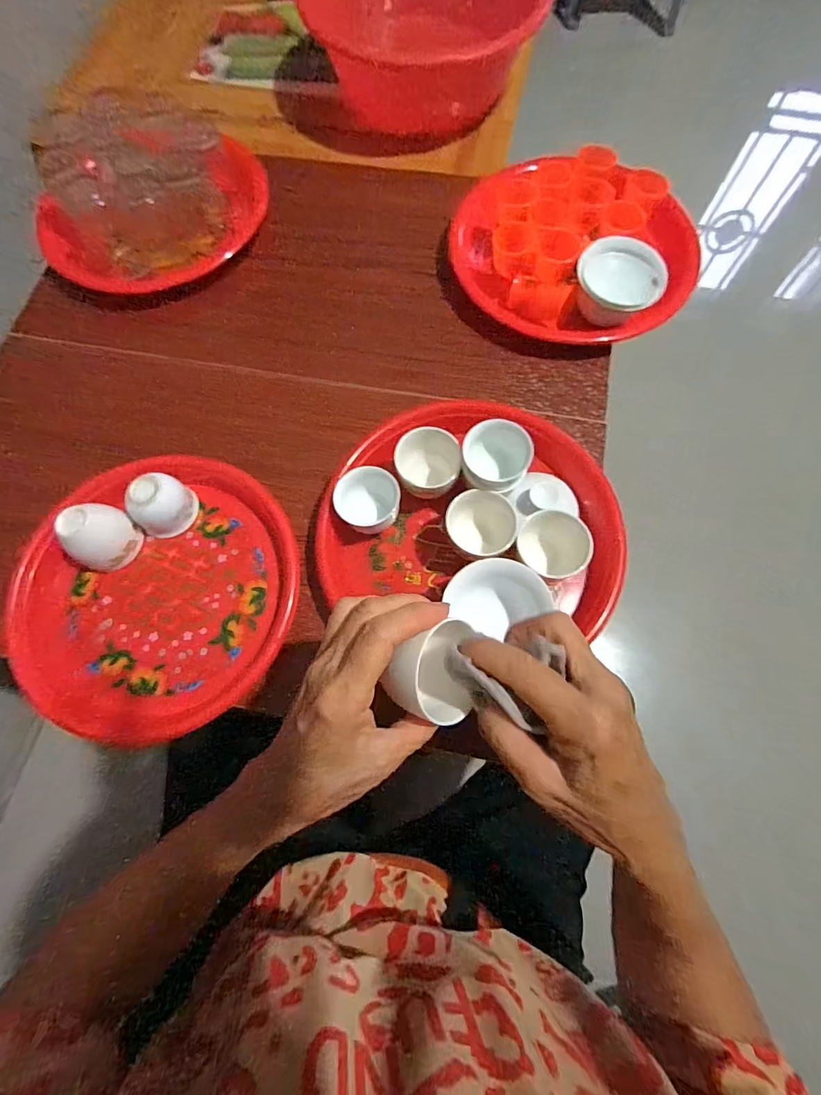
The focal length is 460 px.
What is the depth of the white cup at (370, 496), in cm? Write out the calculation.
Endpoints: (331, 498), (401, 498)
Physical size ≈ 6.0 cm
Size in pixels = 401 - 331 = 70 px
Distance from the camera = focal length * physical size / size in pixels = 460 * 6.0 / 70 = 39.4 cm
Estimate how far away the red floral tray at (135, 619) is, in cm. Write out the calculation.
Endpoints: (5, 601), (297, 601)
Physical size ≈ 25.3 cm
Size in pixels = 297 - 5 = 292 px
Distance from the camera = focal length * physical size / size in pixels = 460 * 25.3 / 292 = 39.9 cm
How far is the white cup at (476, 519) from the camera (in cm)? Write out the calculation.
Endpoints: (444, 524), (517, 524)
Physical size ≈ 6.2 cm
Size in pixels = 517 - 444 = 73 px
Distance from the camera = focal length * physical size / size in pixels = 460 * 6.2 / 73 = 39.1 cm
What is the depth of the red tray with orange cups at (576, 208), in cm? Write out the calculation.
Endpoints: (446, 246), (700, 246)
Physical size ≈ 26.0 cm
Size in pixels = 700 - 446 = 254 px
Distance from the camera = focal length * physical size / size in pixels = 460 * 26.0 / 254 = 47.1 cm
